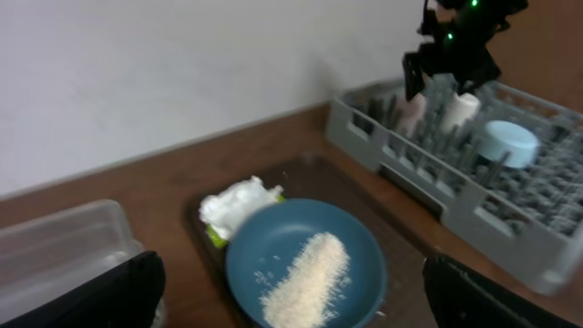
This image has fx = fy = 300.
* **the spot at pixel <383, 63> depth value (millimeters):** 925
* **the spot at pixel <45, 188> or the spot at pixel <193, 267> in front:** spot at pixel <193, 267>
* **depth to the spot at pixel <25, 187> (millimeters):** 482
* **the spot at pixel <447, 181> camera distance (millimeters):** 496
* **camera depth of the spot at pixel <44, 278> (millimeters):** 371
